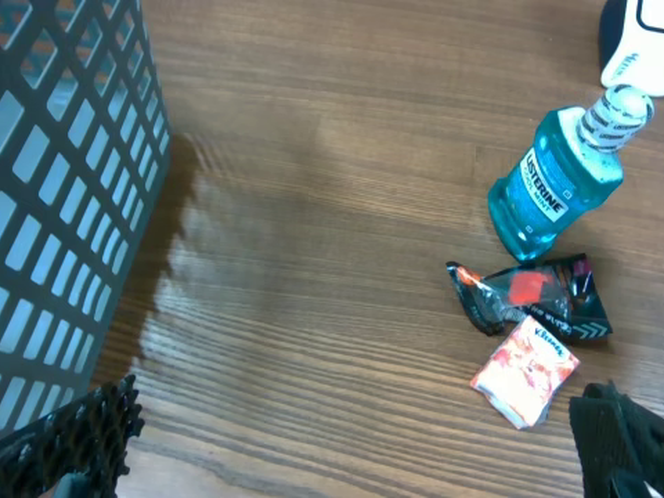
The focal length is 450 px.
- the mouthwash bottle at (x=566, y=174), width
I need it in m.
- Approximately 0.066 m
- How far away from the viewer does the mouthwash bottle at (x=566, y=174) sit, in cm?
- Approximately 31.6 cm
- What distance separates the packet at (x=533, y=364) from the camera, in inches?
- Approximately 13.7 in
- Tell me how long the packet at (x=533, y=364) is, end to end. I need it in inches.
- Approximately 2.9 in
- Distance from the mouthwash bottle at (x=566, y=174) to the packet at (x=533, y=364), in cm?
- Approximately 14.6 cm
